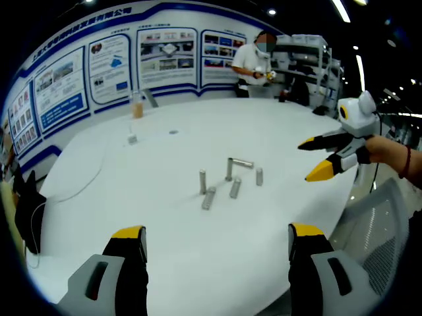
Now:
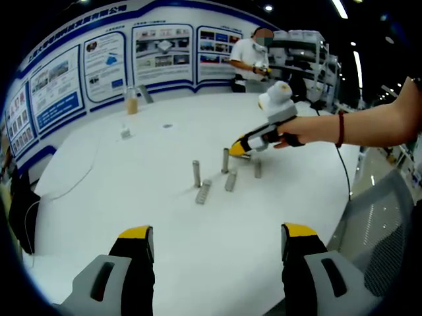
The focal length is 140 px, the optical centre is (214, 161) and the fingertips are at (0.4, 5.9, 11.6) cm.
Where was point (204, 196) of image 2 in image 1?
[209, 202]
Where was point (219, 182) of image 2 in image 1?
[223, 189]
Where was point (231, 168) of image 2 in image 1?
[234, 176]
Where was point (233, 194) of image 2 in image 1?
[236, 200]
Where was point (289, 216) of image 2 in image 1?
[289, 221]
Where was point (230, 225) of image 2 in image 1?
[234, 229]
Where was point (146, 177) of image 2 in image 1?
[153, 183]
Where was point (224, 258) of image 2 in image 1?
[228, 259]
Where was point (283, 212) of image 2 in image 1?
[284, 216]
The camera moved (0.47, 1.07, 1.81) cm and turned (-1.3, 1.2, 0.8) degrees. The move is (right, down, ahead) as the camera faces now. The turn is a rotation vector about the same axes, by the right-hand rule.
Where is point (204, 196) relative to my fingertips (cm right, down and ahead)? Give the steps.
In image 1: (209, 202)
Lens distortion: small
With the camera's turn undone = (209, 202) rotated by (1.3, -1.2, -0.8) degrees = (207, 199)
Disparity in x = 207 - 204 = 3 px, too small to triangulate
Depth by eye ~ 24.9 cm
Right of the camera ~ -1.9 cm
Down from the camera ~ 6.4 cm
Offset = (right, down, depth) - fingertips = (-1.9, 6.4, 24.9) - (0.4, 5.9, 11.6) = (-2.3, 0.5, 13.3) cm
Between the fingers? no
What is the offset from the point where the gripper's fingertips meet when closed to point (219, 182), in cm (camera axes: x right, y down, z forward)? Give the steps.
In image 1: (223, 189)
Lens distortion: small
With the camera's turn undone = (223, 189) rotated by (1.3, -1.2, -0.8) degrees = (220, 186)
Disparity in y = 186 - 182 = 4 px, too small to triangulate
Depth by eye ~ 28.1 cm
Right of the camera = (x - centre x) * depth / focal length = (219 - 214) * 28.1 / 140 = 1.0 cm
Down from the camera = (y - centre y) * depth / focal length = (182 - 161) * 28.1 / 140 = 4.2 cm
Offset = (right, down, depth) - fingertips = (1.0, 4.2, 28.1) - (0.4, 5.9, 11.6) = (0.6, -1.7, 16.5) cm
Between the fingers? no
